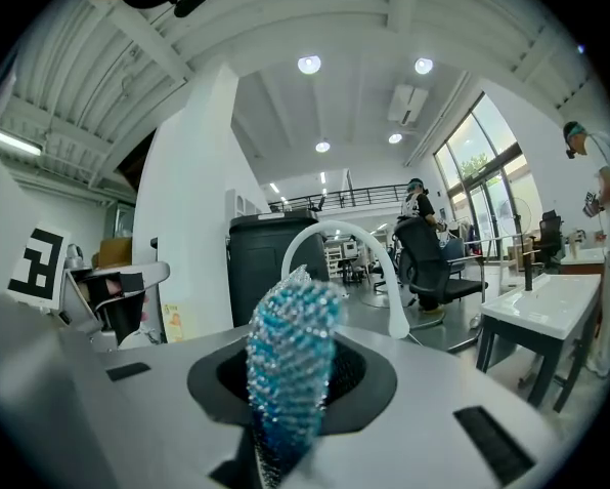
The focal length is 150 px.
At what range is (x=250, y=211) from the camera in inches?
103.05

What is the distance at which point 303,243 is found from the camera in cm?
80.8

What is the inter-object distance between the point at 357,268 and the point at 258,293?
3.708 m

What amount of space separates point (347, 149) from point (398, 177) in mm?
2344

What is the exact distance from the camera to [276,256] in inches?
30.27

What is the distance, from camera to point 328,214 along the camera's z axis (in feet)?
19.878

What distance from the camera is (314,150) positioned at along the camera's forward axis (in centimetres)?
503.5

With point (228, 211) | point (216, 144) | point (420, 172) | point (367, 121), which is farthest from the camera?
point (420, 172)

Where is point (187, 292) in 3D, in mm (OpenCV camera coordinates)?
(-419, 173, 456)

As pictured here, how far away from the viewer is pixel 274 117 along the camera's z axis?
3786 millimetres

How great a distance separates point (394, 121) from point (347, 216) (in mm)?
3715

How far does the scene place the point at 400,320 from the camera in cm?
18.4

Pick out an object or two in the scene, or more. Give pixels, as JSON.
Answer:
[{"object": "scrubber", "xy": [289, 381]}]

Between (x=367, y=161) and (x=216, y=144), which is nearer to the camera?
(x=216, y=144)

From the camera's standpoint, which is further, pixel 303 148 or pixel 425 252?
pixel 303 148

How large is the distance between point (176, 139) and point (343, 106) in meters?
4.852

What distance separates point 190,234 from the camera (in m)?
0.509

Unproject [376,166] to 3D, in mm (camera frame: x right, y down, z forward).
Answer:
(2803, -3035, 5440)
